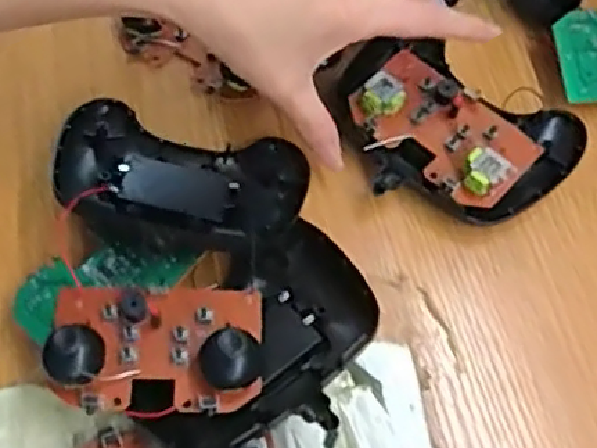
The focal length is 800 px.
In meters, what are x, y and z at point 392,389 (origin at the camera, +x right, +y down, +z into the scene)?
(0.042, 0.076, 0.379)

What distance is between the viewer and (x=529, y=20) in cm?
47.0

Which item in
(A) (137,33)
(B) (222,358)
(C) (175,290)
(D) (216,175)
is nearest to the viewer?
(B) (222,358)

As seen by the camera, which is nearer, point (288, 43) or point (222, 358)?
point (222, 358)

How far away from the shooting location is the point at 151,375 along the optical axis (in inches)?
13.46

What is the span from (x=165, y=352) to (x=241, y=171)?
0.345ft

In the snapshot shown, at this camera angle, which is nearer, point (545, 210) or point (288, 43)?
point (288, 43)

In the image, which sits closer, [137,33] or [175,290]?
[175,290]

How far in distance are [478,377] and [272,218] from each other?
0.122 metres

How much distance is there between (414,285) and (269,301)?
76 millimetres

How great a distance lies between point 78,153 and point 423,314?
0.185 m

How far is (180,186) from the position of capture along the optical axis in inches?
15.07

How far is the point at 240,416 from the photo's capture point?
0.335 m

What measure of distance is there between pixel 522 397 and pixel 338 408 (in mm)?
87

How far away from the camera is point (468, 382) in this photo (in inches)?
15.22

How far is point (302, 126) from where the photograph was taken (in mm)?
394

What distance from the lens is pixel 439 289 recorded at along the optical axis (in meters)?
0.402

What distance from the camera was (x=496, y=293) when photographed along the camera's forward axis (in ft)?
1.329

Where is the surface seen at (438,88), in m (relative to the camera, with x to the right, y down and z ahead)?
(0.072, -0.072, 0.431)

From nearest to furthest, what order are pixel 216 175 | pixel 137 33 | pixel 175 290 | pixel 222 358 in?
pixel 222 358, pixel 175 290, pixel 216 175, pixel 137 33

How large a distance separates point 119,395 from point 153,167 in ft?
0.372

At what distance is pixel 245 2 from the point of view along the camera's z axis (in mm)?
344

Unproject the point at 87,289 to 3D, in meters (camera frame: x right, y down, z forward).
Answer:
(-0.096, 0.030, 0.358)
